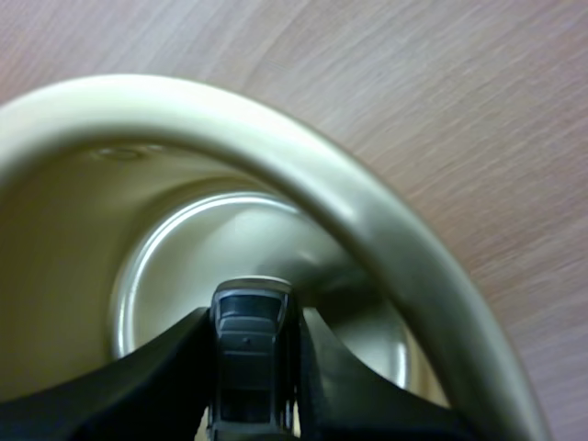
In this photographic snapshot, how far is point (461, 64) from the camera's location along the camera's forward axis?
10.5cm

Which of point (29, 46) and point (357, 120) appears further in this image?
point (29, 46)

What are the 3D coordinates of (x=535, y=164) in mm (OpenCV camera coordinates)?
(69, -17, 101)

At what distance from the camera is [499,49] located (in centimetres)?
10.1

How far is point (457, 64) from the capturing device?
105mm

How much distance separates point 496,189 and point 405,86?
1.65 inches

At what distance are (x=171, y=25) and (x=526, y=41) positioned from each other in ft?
0.40

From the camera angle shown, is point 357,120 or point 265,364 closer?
point 265,364

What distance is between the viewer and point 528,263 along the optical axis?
4.11 inches

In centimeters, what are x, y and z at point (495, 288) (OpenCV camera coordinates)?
(6.1, 2.0, 10.8)

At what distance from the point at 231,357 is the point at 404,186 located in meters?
0.07

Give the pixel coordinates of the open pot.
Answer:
[368,221]

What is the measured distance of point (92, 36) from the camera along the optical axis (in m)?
0.15

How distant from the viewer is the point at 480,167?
106mm

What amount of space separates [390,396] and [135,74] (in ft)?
0.49

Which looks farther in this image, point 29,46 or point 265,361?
point 29,46

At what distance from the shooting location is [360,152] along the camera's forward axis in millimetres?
118

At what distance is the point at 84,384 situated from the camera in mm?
65
